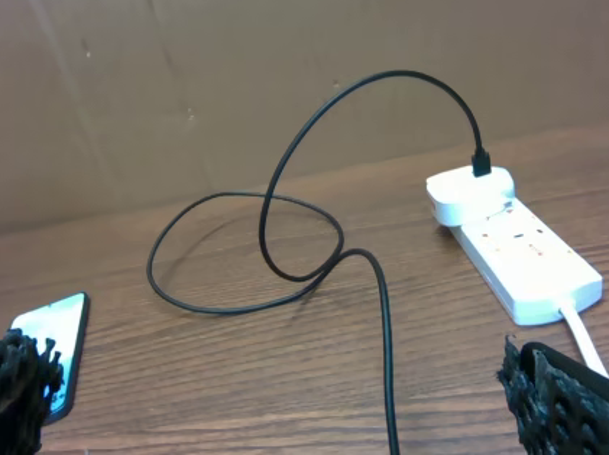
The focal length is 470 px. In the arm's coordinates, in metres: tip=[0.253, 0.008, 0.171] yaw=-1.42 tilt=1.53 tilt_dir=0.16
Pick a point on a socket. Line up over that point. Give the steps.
Socket: at (533, 265)
Where the gripper would land: below the image
Error right in the image ≈ 0.144 m
Error up in the image ≈ 0.210 m
Image right, in the arm's axes = (cos(yaw), sin(yaw)) = (cos(-1.42), sin(-1.42)) = (0.150, -0.989)
Image up, in the arm's axes = (-sin(yaw), cos(yaw)) = (0.989, 0.150)
Move = error right × image right + error up × image up = 0.144 × (0.150, -0.989) + 0.210 × (0.989, 0.150) = (0.229, -0.111) m
Target = tip + move = (0.253, 0.008) + (0.229, -0.111) = (0.482, -0.103) m
Distance to move = √(0.229² + (-0.111)²) = 0.254 m
Lined up before the move (within 0.02 m)? 0.254 ≥ 0.02, so no
